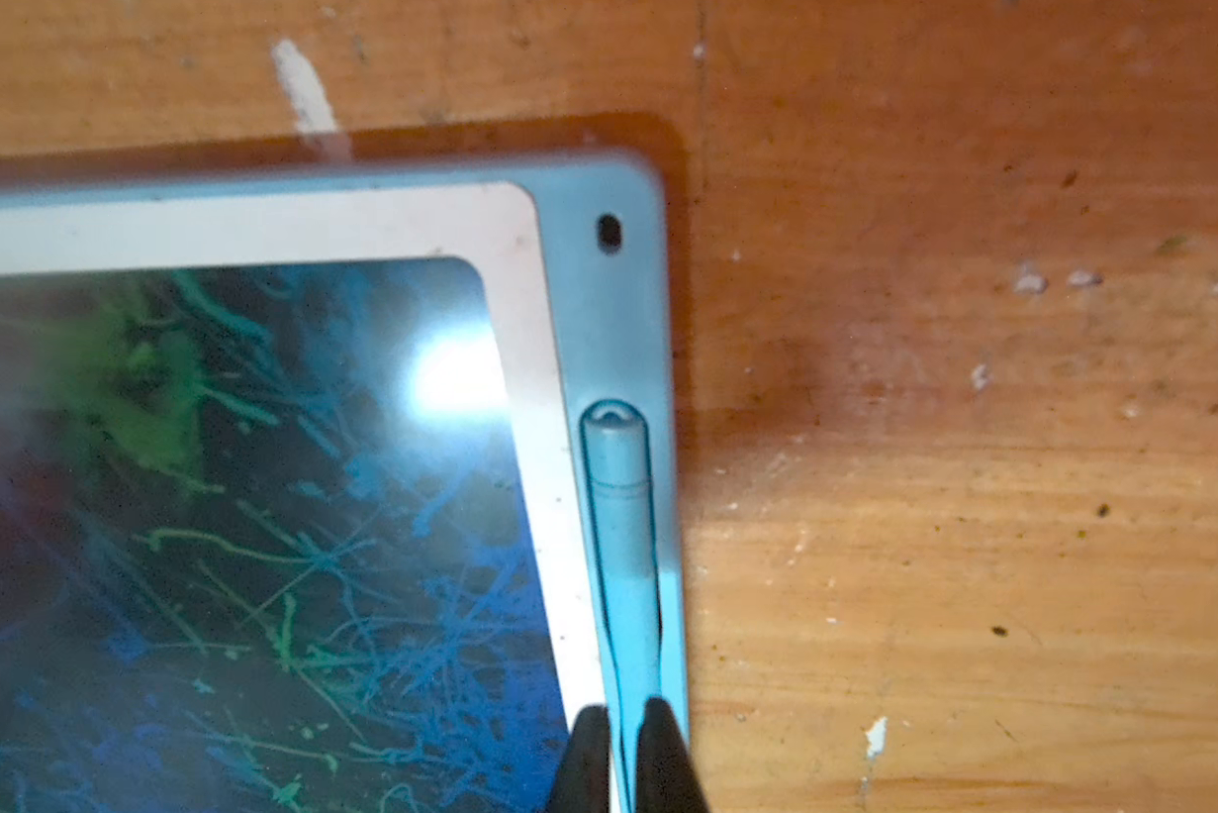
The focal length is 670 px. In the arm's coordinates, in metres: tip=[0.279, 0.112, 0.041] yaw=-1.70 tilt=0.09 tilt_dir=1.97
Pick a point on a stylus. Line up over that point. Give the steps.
Stylus: pixel (609, 427)
Spot straight below the gripper: (646, 611)
Error right in the picture ≈ -0.006 m
Error up in the picture ≈ 0.037 m
Picture right, in the arm's axes = (cos(yaw), sin(yaw)) = (cos(-1.70), sin(-1.70)) = (-0.129, -0.992)
Picture up, in the arm's axes = (-sin(yaw), cos(yaw)) = (0.992, -0.129)
Move = error right × picture right + error up × picture up = -0.006 × (-0.129, -0.992) + 0.037 × (0.992, -0.129) = (0.037, 0.001) m
Target = tip + move = (0.279, 0.112) + (0.037, 0.001) = (0.316, 0.113) m
Distance to move = √(0.037² + 0.001²) = 0.037 m
Lined up before the move (within 0.02 m)? 0.037 ≥ 0.02, so no
